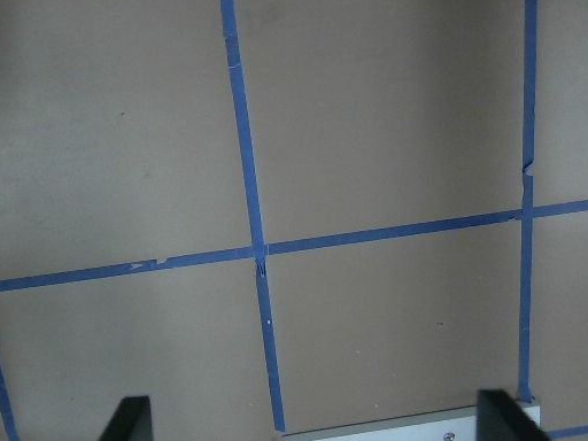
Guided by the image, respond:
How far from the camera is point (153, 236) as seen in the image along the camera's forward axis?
443 millimetres

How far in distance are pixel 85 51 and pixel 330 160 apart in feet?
0.685

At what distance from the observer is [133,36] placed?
1.297 ft

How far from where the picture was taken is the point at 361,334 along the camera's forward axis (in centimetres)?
49.1

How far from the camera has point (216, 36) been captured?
40.2 cm

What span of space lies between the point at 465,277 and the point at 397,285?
2.45 inches

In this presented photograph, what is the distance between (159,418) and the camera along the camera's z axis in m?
0.495

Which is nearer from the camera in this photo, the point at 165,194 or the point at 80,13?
the point at 80,13

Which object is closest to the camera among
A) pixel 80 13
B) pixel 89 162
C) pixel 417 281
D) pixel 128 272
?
pixel 80 13

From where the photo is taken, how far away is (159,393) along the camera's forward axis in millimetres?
488

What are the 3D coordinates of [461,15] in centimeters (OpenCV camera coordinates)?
(13.1, -16.1, 41.6)

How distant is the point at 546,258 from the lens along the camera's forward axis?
1.600ft

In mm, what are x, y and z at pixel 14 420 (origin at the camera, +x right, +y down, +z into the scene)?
(-256, 184, 481)

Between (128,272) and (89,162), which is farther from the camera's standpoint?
(128,272)

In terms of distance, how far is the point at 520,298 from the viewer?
19.57 inches

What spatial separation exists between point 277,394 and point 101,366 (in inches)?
6.39

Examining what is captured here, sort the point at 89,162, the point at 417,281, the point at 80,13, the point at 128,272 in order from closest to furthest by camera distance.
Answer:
the point at 80,13 < the point at 89,162 < the point at 128,272 < the point at 417,281

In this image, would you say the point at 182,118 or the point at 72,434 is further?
the point at 72,434

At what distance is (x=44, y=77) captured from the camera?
0.397 meters

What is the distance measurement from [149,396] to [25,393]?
11.0cm

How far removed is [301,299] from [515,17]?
29.0 centimetres

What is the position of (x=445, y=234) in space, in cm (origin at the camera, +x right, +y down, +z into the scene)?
(13.2, 1.2, 47.0)

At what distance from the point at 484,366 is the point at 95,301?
1.194ft
